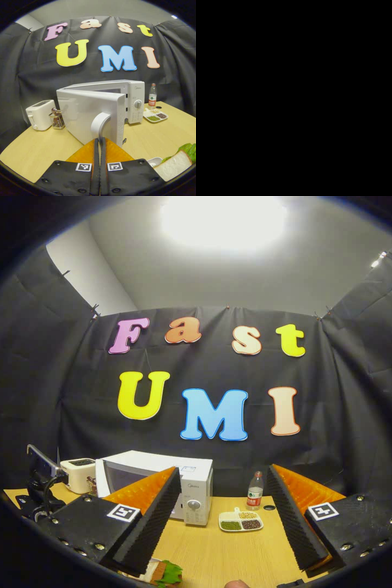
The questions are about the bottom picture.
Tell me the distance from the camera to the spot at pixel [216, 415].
35.5 in
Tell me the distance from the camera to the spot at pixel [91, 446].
36.7 in
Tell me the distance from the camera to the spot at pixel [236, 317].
42.9 in
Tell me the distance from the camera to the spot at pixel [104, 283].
69.1 in
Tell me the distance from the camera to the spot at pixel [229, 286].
78.3 in
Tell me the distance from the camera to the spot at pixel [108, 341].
45.4 in
